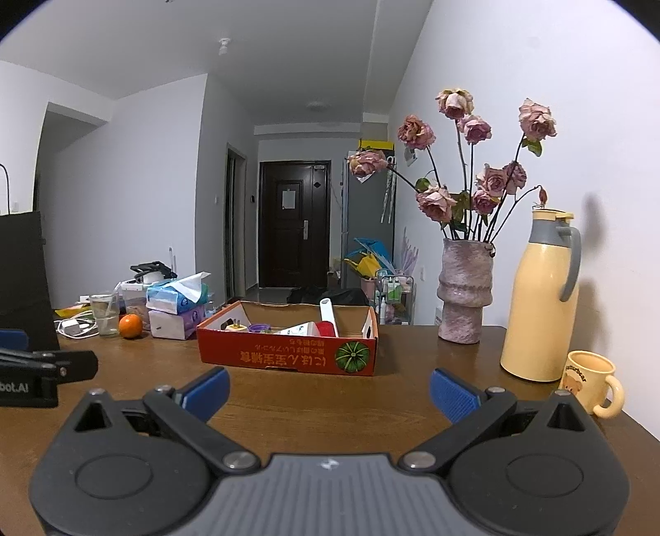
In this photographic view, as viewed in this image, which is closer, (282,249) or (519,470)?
(519,470)

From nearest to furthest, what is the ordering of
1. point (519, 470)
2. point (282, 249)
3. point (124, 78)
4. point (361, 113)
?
point (519, 470) → point (124, 78) → point (361, 113) → point (282, 249)

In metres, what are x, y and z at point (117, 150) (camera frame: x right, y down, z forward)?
(-2.382, -1.638, 2.509)

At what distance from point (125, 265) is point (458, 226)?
10.829 ft

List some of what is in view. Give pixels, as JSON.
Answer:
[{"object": "white plug", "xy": [234, 325]}]

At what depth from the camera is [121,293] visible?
2.199 feet

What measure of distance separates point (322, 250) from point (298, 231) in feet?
1.625

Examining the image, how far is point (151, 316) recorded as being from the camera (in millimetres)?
636

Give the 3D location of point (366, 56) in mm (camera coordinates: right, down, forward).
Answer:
(333, -2266, 2216)

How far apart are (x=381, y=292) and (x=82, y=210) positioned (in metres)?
3.483

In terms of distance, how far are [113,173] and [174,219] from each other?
3.468ft

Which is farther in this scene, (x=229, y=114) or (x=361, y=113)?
(x=361, y=113)

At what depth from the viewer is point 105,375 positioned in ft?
1.447

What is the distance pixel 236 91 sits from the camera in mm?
2957

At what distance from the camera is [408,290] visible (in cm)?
217.7

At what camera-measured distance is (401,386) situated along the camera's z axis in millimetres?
484

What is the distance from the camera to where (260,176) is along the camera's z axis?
183.95 inches

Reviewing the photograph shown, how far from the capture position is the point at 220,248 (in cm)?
347.7
